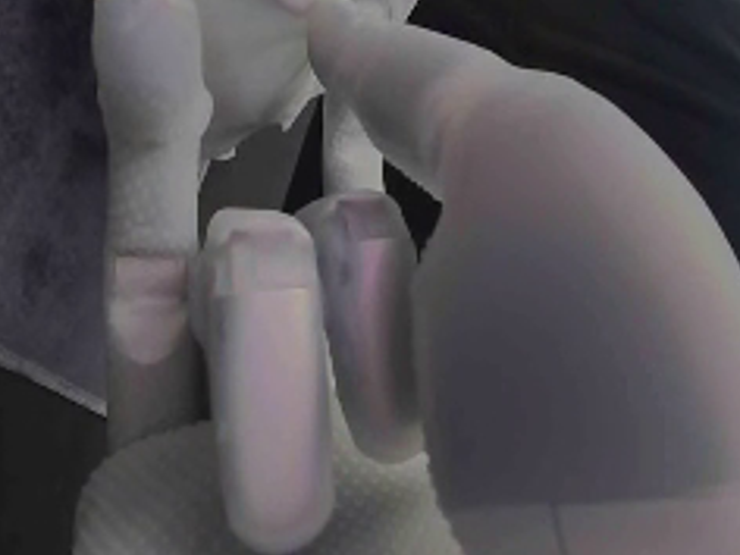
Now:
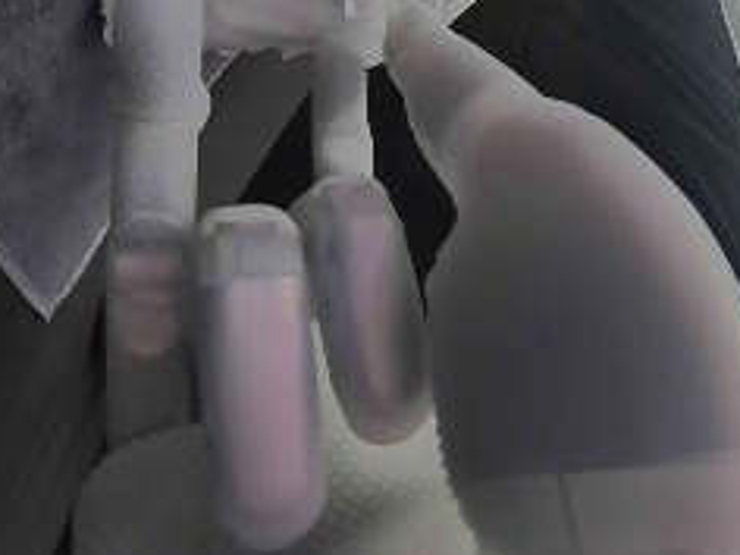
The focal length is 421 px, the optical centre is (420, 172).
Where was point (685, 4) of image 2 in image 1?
out of view
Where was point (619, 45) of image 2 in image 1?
out of view
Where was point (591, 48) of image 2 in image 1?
out of view
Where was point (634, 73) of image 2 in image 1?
out of view
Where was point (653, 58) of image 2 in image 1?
out of view
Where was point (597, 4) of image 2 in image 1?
out of view
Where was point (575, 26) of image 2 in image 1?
out of view
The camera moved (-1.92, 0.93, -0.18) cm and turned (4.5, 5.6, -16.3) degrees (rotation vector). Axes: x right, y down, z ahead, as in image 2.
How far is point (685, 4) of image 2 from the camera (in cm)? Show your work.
Match in image 1: out of view, so can't triangulate
Estimated depth ≈ 190.2 cm
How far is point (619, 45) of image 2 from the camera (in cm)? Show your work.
Match in image 1: out of view, so can't triangulate
Estimated depth ≈ 149.3 cm
